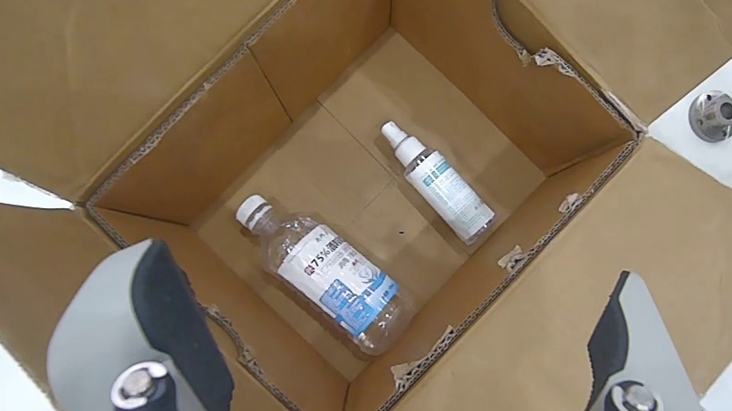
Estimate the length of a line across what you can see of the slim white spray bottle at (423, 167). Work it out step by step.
Real span: about 14.0 cm
Endpoints: (384, 124), (484, 233)
Span in pixels = sqrt((484 - 384)^2 + (233 - 124)^2) = 148 px
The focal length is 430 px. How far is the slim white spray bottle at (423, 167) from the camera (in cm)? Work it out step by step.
Depth = focal length * real span / span in pixels = 430 * 14.0 / 148 = 40.7 cm
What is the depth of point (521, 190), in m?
0.443
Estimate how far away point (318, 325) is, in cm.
42.4
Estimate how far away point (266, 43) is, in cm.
29.4
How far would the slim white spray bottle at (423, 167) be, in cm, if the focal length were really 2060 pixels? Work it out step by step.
Depth = focal length * real span / span in pixels = 2060 * 14.0 / 148 = 194.9 cm
